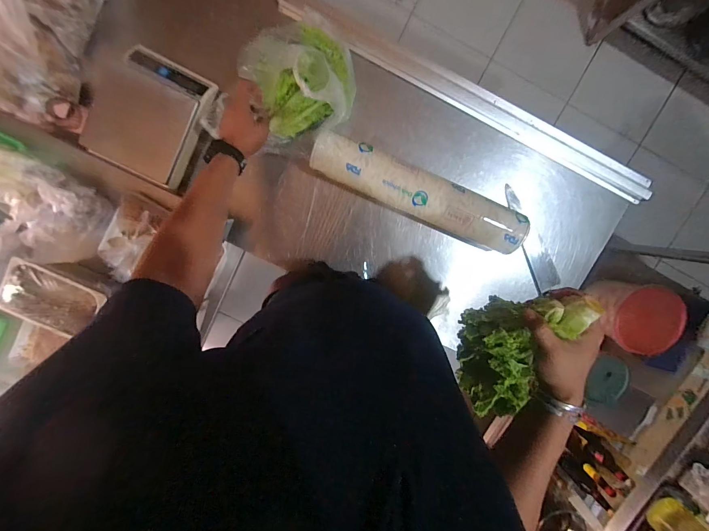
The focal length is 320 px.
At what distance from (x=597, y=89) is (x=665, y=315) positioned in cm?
97.3

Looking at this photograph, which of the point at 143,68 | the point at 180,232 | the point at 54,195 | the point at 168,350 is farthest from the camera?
the point at 143,68

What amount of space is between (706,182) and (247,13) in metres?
1.815

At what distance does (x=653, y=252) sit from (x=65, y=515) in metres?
1.987

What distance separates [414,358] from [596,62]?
159.0 cm

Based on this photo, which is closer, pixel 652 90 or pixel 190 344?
pixel 190 344

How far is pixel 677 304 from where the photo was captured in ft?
3.882

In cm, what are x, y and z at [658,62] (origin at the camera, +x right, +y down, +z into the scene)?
(128.3, -86.1, 134.8)

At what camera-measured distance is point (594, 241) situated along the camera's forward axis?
2.376 feet

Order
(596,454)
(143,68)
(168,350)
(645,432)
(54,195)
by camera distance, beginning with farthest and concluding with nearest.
(645,432) → (596,454) → (143,68) → (54,195) → (168,350)

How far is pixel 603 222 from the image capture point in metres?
0.715

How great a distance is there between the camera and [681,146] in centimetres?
133.3

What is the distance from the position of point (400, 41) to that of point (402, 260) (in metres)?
1.117

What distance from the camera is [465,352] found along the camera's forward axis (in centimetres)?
53.0

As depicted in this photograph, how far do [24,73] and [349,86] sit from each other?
616mm

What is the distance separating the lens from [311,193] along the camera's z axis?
0.712 meters

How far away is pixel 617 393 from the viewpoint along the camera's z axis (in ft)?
4.123

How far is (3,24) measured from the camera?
55.3 centimetres

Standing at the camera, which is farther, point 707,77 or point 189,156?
point 707,77

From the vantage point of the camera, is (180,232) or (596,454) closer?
(180,232)

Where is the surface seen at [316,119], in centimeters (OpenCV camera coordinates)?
(-7.7, -29.8, 65.2)

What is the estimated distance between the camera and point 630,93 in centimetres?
132.3

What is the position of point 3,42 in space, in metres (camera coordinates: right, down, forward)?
(-0.623, -0.397, 0.567)
